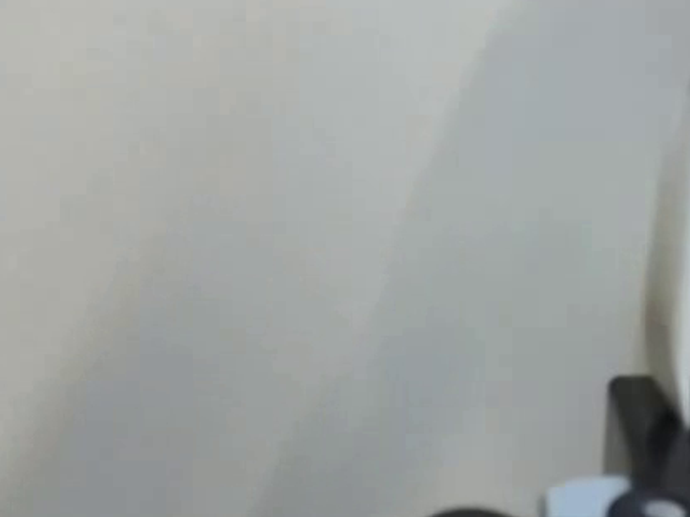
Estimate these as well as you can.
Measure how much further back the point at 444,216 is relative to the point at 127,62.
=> about 2.4in
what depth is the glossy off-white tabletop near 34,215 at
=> about 7.2in
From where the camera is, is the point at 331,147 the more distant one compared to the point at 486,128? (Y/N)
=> N
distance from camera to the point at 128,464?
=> about 7.9in
